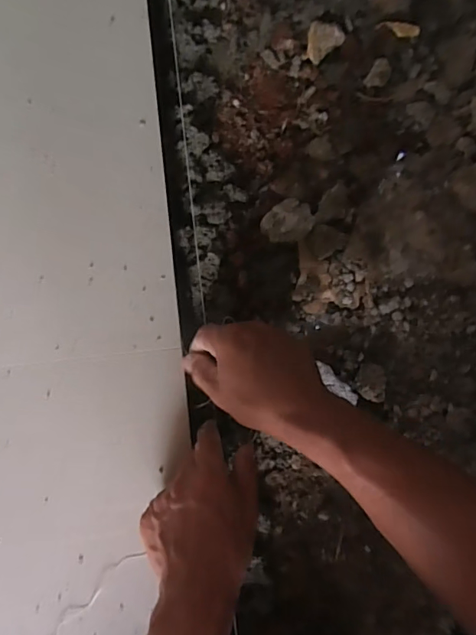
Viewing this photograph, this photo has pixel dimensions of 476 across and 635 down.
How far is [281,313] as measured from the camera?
1.375 feet

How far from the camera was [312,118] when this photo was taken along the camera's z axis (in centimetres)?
42.6

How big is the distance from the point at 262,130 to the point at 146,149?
0.112 m

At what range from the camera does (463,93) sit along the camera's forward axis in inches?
17.03

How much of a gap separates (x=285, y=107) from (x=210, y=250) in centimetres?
15.7

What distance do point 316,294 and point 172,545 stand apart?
0.806 feet

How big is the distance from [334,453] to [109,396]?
0.198m

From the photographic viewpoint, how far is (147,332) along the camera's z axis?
15.18 inches

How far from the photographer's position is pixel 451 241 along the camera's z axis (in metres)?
0.438

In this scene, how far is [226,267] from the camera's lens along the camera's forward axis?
0.407 meters

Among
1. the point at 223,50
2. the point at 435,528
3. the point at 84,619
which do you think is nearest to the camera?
the point at 435,528

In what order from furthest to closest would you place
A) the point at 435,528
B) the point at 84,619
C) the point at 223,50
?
the point at 223,50 → the point at 84,619 → the point at 435,528

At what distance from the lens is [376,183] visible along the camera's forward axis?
0.436m

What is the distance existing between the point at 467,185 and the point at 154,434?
1.193 feet

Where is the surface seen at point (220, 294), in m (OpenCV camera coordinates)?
(-0.016, -0.020, 0.407)

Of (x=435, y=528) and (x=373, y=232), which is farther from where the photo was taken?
(x=373, y=232)

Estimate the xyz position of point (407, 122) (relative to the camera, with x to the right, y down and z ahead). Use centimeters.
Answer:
(16.3, -18.8, 43.3)

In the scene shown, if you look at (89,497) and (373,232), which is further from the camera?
(373,232)

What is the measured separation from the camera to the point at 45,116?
0.380 metres

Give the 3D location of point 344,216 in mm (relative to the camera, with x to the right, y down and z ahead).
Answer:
(101, -96, 428)

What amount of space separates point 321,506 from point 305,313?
183 millimetres

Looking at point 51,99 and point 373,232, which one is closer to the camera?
point 51,99

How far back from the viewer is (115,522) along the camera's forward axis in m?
0.377
